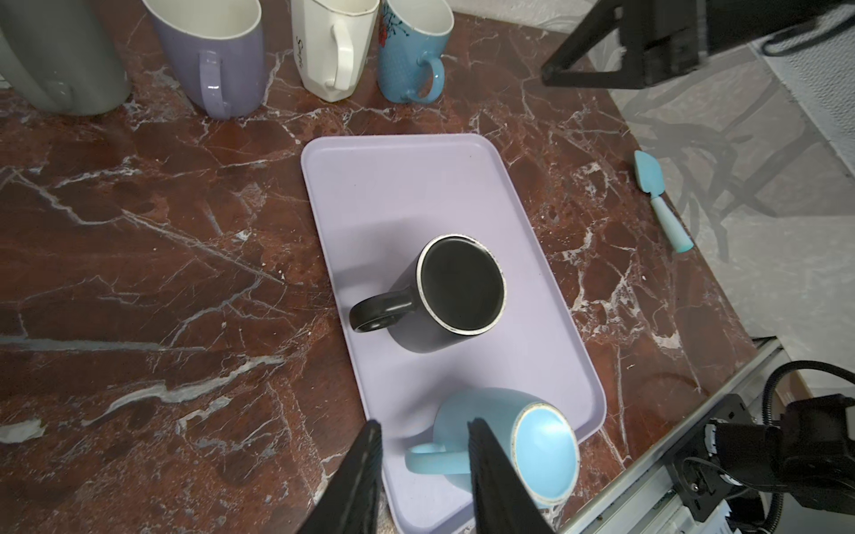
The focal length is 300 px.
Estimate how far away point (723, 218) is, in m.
0.592
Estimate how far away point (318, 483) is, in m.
0.240
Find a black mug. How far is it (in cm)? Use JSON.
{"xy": [443, 303], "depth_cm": 22.6}
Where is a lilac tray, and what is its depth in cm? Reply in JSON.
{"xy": [396, 190], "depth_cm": 36.1}
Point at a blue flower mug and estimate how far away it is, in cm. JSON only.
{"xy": [405, 62], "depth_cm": 34.9}
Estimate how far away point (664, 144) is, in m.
0.651
